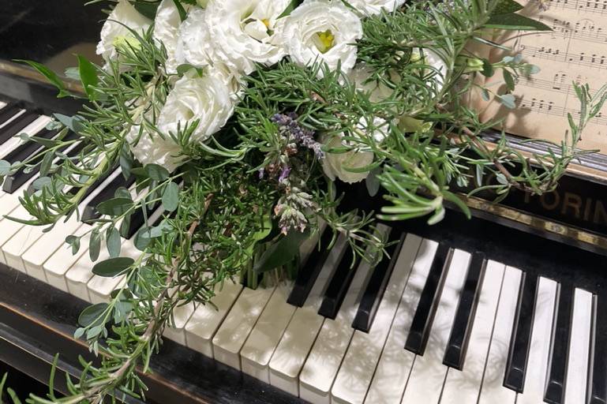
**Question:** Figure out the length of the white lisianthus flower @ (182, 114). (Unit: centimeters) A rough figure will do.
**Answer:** 7 centimeters

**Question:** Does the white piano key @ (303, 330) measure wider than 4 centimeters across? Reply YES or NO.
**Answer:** NO

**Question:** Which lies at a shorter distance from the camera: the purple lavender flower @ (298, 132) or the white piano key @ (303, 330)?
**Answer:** The purple lavender flower

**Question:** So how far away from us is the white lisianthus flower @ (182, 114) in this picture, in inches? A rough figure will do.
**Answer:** 20 inches

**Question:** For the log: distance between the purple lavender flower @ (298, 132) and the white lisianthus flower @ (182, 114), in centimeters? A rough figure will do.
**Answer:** 7 centimeters

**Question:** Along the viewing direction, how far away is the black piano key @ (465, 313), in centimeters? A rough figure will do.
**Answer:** 67 centimeters

